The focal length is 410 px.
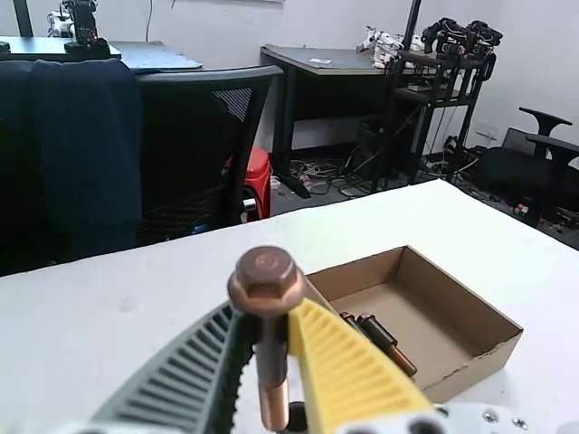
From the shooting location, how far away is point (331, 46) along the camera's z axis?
2662 mm

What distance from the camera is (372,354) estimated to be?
97 mm

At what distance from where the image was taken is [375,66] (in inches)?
95.50

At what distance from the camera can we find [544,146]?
1.454m

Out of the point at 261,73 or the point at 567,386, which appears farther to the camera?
the point at 261,73

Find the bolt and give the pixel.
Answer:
[264, 272]

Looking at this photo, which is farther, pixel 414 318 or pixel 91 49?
pixel 91 49

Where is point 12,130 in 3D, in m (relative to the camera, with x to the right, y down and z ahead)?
(-0.332, -0.105, 0.488)

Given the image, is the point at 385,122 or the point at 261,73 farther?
the point at 385,122

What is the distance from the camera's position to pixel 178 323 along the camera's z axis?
41.3cm

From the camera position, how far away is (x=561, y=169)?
1515mm

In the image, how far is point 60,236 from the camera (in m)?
0.534

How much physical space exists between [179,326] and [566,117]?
2.527 metres

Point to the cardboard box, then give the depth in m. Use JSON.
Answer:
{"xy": [412, 303], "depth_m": 0.463}

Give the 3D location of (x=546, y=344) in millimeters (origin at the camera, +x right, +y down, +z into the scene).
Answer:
(266, 130, 425)

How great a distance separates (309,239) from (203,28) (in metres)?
2.049

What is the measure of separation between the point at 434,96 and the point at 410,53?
272 millimetres

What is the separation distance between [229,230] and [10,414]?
0.322m

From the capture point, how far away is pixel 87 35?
115.1cm
